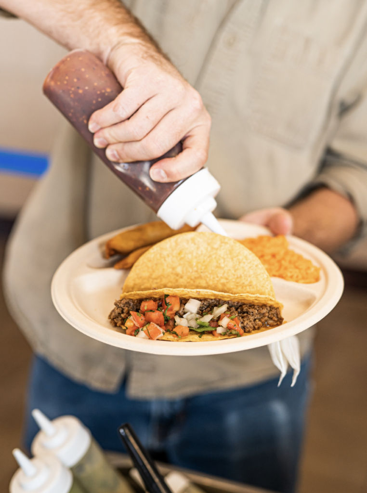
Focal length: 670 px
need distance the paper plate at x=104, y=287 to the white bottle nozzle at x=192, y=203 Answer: 14.4 cm
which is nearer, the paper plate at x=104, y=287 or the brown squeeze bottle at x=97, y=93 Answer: The brown squeeze bottle
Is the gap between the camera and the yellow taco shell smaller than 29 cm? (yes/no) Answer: No
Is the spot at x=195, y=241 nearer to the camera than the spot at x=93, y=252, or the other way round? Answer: The spot at x=195, y=241
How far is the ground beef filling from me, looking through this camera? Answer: 60.3 cm
